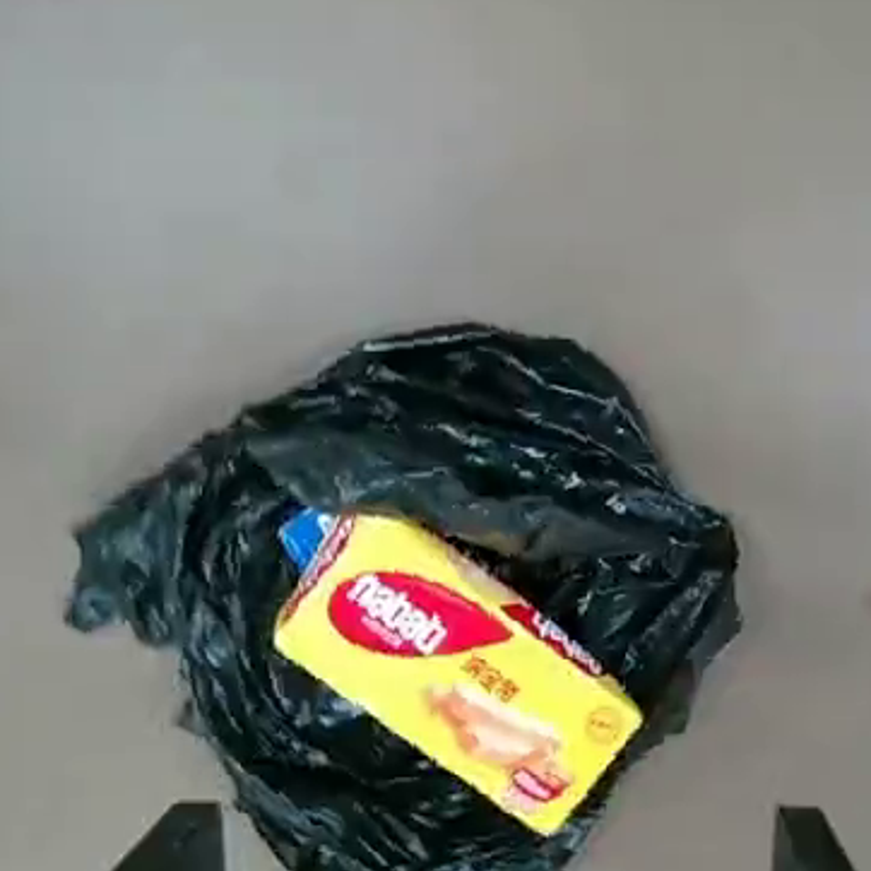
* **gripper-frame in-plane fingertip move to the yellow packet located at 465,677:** 5 cm to the left, 9 cm down
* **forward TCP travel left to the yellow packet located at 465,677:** 37 cm
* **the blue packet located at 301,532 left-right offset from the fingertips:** 14 cm to the left
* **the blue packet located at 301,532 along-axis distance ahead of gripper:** 38 cm
